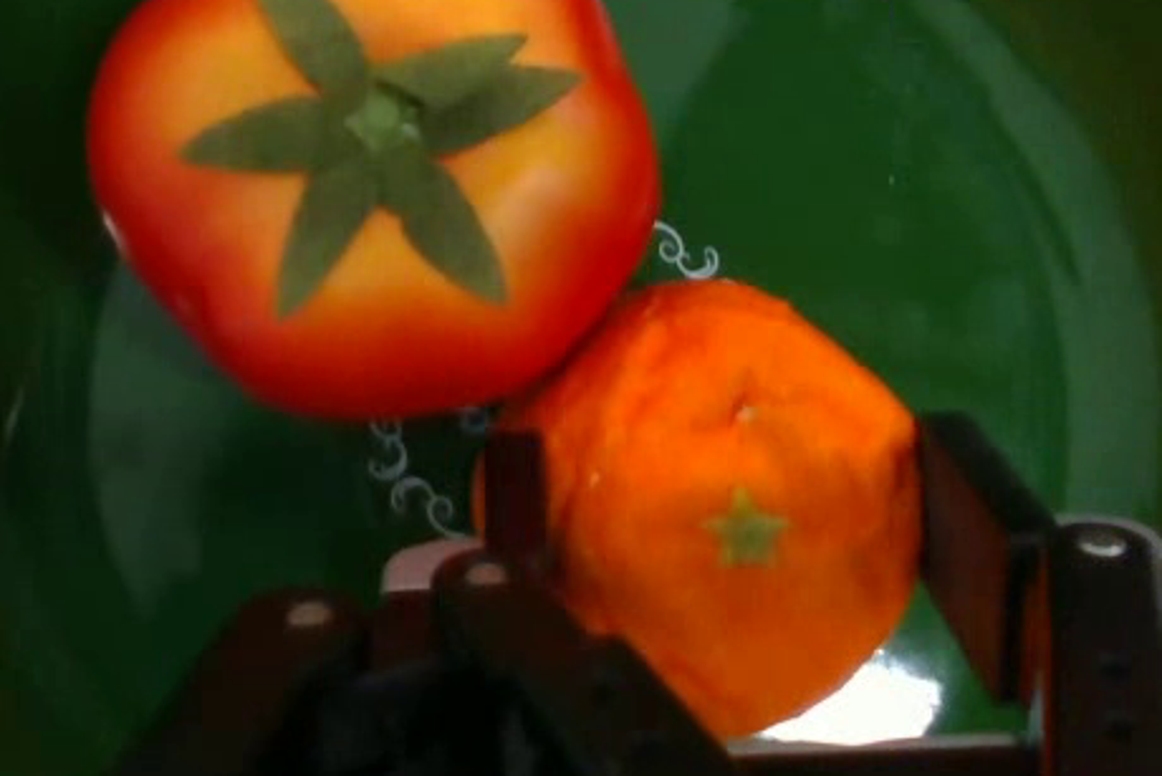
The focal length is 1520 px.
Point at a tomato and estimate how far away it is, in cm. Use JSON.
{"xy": [375, 160], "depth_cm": 18.5}
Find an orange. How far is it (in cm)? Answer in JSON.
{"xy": [733, 514], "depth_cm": 18.4}
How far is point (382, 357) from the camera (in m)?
0.186
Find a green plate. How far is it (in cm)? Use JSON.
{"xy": [971, 109], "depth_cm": 24.0}
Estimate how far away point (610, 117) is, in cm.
19.1
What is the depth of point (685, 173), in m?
0.237
